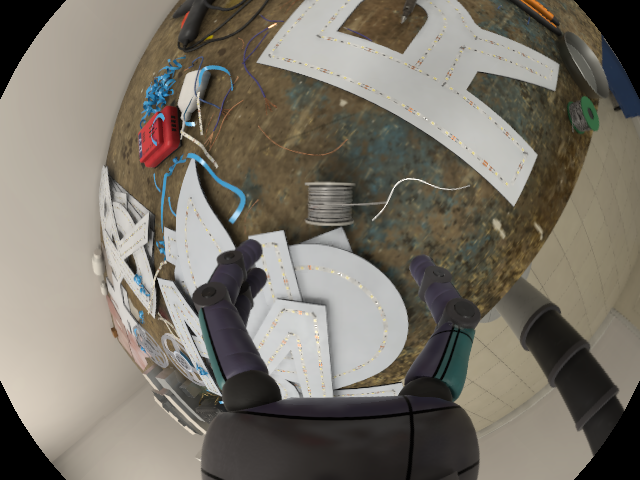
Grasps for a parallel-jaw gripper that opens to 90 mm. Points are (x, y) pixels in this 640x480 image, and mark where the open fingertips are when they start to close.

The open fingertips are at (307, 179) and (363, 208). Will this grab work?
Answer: Yes

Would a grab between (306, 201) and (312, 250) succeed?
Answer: No

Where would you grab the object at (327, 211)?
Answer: [[302, 201], [364, 202]]

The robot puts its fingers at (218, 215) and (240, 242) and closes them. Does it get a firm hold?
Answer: No

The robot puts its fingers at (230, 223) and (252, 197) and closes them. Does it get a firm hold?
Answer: No

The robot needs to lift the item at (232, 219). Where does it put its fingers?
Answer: [[229, 198], [253, 225]]

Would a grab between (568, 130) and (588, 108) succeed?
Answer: Yes

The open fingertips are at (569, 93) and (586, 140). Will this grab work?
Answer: Yes

